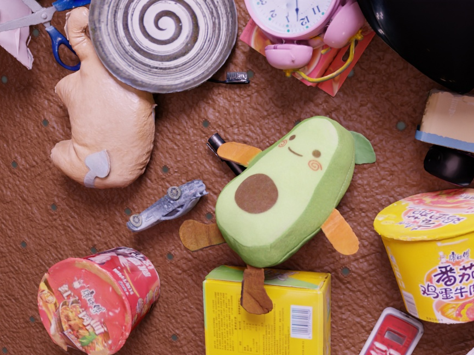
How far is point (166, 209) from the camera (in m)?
0.65
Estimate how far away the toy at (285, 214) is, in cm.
58.7
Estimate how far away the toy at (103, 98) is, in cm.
64.8
